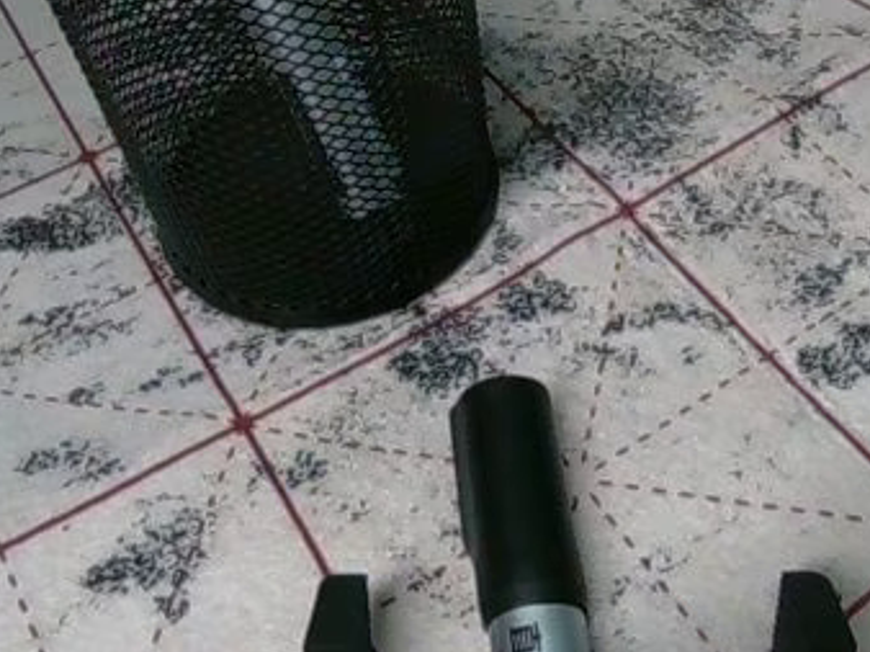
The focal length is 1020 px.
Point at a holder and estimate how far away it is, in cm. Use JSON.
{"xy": [289, 57], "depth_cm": 17.0}
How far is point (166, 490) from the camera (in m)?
0.202
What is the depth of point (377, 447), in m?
0.207
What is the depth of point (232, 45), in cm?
16.6
